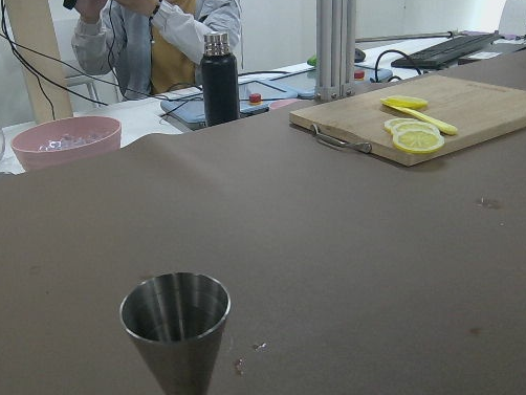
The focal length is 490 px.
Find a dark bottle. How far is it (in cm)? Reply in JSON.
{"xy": [218, 64], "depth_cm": 91.0}
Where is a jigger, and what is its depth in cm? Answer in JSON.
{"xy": [173, 315], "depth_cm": 22.5}
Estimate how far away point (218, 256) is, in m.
0.451
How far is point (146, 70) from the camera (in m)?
1.634
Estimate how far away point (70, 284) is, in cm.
43.3
